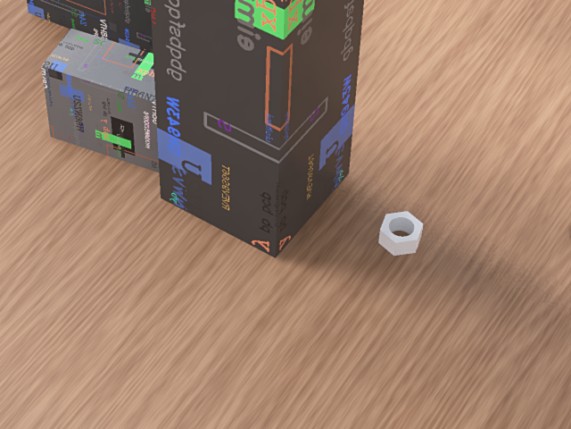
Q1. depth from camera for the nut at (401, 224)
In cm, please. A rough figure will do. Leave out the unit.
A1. 75

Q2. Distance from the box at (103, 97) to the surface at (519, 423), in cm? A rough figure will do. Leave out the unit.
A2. 26

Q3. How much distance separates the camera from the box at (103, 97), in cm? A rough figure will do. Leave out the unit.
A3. 75

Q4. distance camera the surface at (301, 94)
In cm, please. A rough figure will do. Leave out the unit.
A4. 67

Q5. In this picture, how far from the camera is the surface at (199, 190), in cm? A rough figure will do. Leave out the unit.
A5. 74

